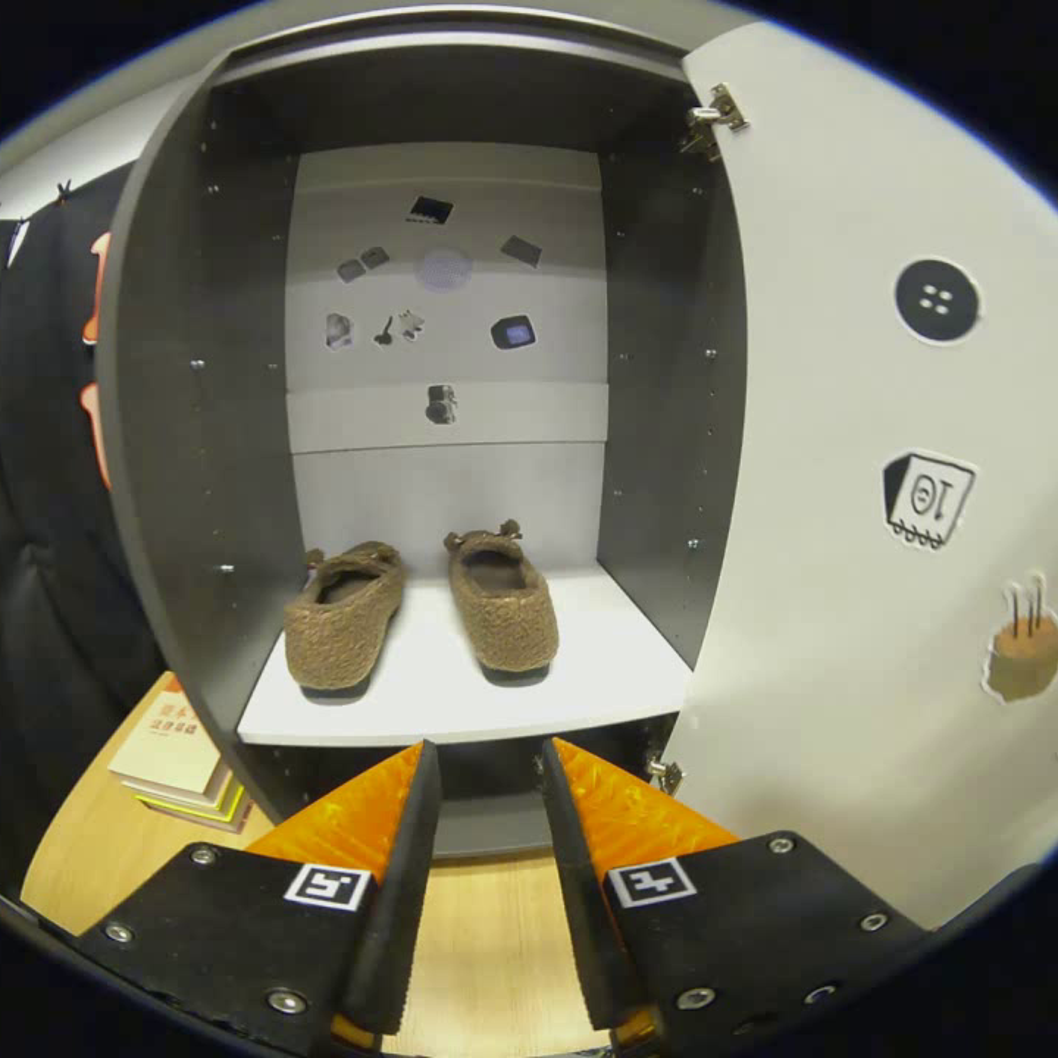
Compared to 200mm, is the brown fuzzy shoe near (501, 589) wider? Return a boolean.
False
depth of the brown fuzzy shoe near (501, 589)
The camera is 36.0cm from the brown fuzzy shoe near (501, 589).
